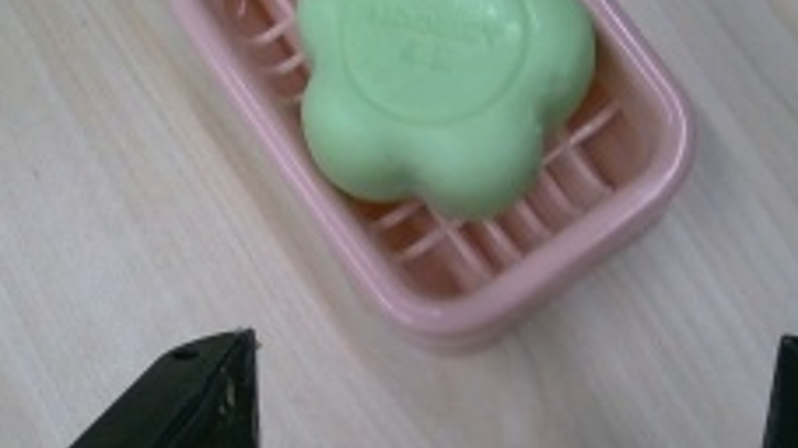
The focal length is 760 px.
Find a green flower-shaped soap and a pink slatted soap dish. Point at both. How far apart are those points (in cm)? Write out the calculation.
Green flower-shaped soap: pixel (446, 33), depth ≈ 15.2 cm
Pink slatted soap dish: pixel (456, 278), depth ≈ 17.3 cm
Gap in the image plane ≈ 4.8 cm
Depth gap = 17.3 - 15.2 = 2.1 cm
Straight-line distance = sqrt(gap in the image plane^2 + depth gap^2) = sqrt(4.8^2 + 2.1^2) = 5.2 cm
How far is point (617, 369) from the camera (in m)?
0.195
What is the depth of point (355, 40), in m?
0.154
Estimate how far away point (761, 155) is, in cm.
19.8
